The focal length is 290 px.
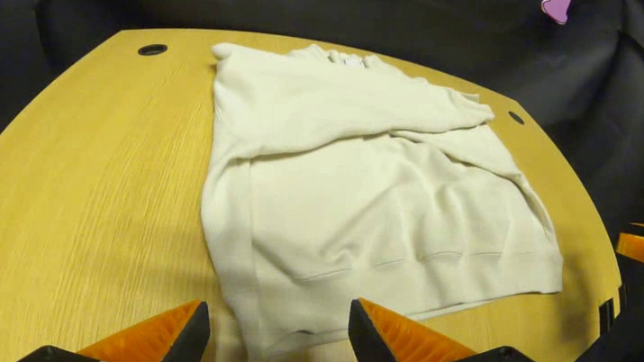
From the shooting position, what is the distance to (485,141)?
0.38 meters

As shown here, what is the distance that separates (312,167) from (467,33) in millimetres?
606

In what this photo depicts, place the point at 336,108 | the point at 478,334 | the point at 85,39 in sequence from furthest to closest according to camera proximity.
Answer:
the point at 85,39 → the point at 336,108 → the point at 478,334

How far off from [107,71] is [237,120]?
10.40 inches

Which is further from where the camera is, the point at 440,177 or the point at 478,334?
the point at 440,177

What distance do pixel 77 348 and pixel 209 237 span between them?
0.14m

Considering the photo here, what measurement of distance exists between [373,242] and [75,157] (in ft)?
0.94

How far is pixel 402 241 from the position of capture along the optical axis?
0.708ft

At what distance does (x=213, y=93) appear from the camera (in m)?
0.32

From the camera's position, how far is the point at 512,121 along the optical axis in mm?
561

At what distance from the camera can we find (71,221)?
161mm

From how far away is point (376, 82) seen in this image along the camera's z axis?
0.41 m

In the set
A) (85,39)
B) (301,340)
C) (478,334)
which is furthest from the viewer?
(85,39)

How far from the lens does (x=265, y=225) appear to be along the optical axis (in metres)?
0.20

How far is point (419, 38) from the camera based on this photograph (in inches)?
22.14

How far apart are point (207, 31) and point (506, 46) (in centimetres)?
70.7

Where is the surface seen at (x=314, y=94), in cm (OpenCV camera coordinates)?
(-0.6, -11.4, 32.0)

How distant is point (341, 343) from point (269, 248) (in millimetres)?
90

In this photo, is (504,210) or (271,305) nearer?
(271,305)

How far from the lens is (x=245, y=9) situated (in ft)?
1.54

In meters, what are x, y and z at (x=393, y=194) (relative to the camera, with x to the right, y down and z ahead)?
(0.063, 0.013, 0.246)

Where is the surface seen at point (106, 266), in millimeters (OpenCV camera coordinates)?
(-149, 69, 152)

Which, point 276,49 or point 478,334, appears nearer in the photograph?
point 478,334
